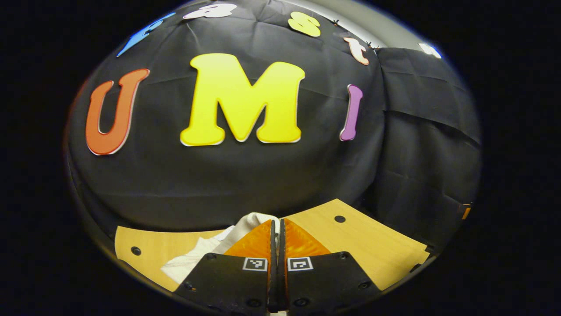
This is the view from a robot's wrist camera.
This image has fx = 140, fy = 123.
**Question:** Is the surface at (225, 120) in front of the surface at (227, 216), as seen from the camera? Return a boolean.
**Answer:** true

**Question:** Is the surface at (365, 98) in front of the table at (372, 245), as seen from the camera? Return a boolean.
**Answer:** false

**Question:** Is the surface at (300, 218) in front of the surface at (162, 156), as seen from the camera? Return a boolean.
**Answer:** false

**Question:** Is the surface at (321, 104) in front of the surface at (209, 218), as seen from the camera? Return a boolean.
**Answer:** false

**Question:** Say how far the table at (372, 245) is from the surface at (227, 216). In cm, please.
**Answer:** 54.8

